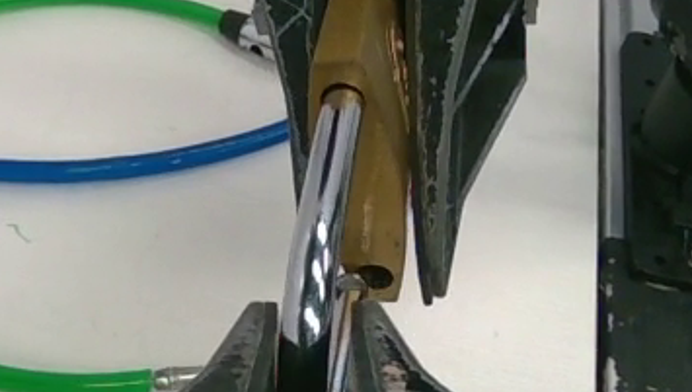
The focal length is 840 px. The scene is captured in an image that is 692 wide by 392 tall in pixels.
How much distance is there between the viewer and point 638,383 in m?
0.42

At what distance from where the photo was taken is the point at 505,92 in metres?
0.22

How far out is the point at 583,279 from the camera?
46.1 cm

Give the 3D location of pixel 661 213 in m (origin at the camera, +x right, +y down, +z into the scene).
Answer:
(0.179, 0.010, 0.481)

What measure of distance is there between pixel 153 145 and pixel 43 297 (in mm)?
112

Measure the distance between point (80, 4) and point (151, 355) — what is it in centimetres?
26.1

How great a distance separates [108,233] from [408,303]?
6.41 inches

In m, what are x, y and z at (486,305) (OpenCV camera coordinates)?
(0.073, 0.058, 0.444)

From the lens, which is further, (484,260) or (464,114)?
(484,260)

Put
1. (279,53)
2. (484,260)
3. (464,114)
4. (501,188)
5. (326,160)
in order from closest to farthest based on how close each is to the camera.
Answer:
(326,160), (279,53), (464,114), (484,260), (501,188)

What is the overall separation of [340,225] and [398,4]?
2.58 inches

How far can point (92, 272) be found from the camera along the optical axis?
0.43 m

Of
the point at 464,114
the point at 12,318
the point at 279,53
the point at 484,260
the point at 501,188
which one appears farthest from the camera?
the point at 501,188

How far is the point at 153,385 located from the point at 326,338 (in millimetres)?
283

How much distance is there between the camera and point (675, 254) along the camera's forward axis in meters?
0.47

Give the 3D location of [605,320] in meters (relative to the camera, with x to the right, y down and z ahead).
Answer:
(0.137, 0.067, 0.449)

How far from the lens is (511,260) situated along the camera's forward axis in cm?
46.3

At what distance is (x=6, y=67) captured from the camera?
508 millimetres

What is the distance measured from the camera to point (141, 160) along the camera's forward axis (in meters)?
0.46

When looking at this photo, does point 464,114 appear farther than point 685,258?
No

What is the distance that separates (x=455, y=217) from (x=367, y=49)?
0.05 meters

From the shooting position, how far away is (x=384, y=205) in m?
0.15

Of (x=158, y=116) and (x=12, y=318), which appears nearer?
(x=12, y=318)
